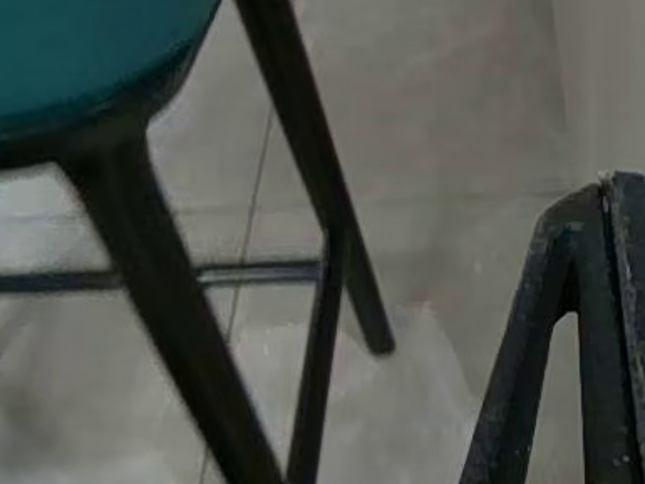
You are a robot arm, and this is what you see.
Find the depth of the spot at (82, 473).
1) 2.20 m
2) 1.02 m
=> 2
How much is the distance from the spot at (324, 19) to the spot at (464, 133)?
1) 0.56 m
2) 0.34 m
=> 2
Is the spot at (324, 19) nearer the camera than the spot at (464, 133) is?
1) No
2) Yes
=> 1
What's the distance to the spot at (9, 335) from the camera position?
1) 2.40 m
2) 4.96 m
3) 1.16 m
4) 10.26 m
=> 3
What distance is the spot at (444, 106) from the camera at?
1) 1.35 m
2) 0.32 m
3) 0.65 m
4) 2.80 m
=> 1
